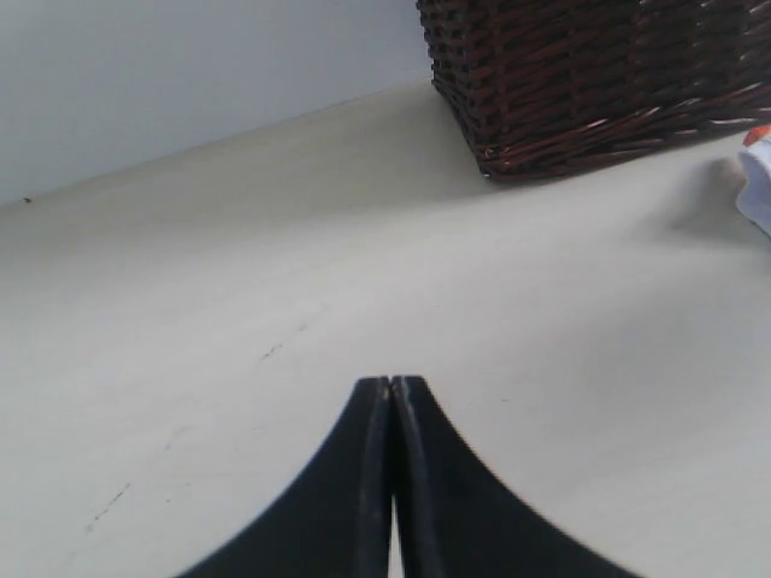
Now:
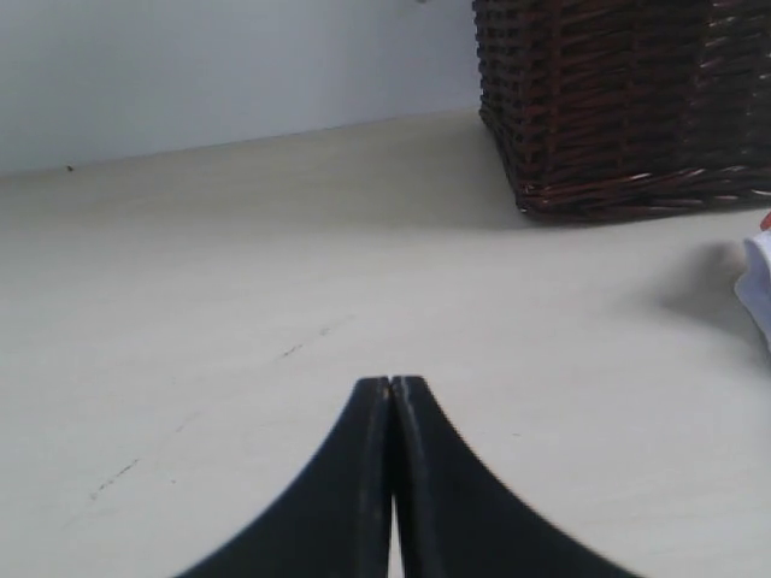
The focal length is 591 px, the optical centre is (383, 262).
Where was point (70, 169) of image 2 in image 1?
[28, 200]
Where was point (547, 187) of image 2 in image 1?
[506, 148]
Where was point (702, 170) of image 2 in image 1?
[658, 108]
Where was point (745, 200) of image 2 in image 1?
[705, 131]
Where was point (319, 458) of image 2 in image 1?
on the gripper
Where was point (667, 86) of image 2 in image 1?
[610, 28]
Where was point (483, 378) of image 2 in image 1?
[465, 350]
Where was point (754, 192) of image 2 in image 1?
[712, 122]
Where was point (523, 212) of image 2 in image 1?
[487, 177]
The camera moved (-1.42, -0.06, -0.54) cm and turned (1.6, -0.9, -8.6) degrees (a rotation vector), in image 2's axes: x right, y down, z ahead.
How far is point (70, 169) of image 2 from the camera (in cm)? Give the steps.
Match in image 1: (28, 200)
Lens distortion: small
With the camera's turn undone = (28, 200) rotated by (-1.6, 0.9, 8.6) degrees = (54, 166)
Disparity in x = 54 - 70 = -16 px
Pixels from centre = 54 - 383 = -329 px
Depth = (focal length · move right - pixels from centre · move ahead) / disparity = (591 · (-1.42) - (-329) · (-0.54)) / (-16) = (-839.22 - 177.66) / (-16) = -1016.88 / (-16) = 63.6 cm
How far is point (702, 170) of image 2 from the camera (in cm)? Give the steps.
Match in image 1: (658, 108)
Lens distortion: small
With the camera's turn undone = (658, 108) rotated by (-1.6, 0.9, 8.6) degrees = (686, 168)
Disparity in x = 686 - 702 = -16 px
Pixels from centre = 686 - 383 = 303 px
Depth = (focal length · move right - pixels from centre · move ahead) / disparity = (591 · (-1.42) - 303 · (-0.54)) / (-16) = (-839.22 - (-163.62)) / (-16) = -675.6 / (-16) = 42.2 cm
